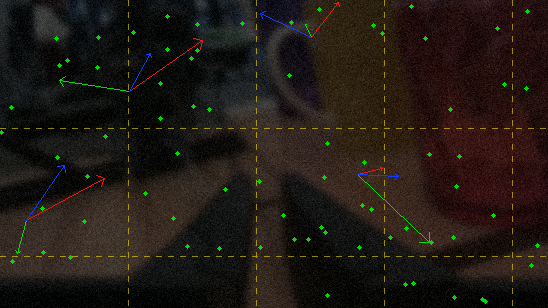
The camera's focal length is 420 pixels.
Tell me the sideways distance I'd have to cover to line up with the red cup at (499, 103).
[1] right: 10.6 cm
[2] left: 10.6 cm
1

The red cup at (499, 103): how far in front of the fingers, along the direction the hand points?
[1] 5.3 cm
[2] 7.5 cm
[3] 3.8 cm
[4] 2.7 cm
2

